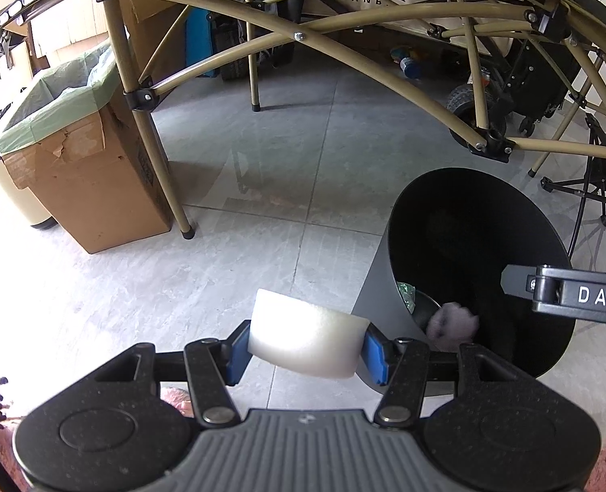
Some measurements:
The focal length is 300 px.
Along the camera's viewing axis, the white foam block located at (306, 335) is 119 mm out.
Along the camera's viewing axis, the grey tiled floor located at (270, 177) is 634 mm out.
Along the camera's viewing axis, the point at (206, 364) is 82 mm out.
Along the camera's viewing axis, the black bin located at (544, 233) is 254 mm out.
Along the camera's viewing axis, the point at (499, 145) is 246 mm out.
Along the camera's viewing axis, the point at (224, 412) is 60 mm out.
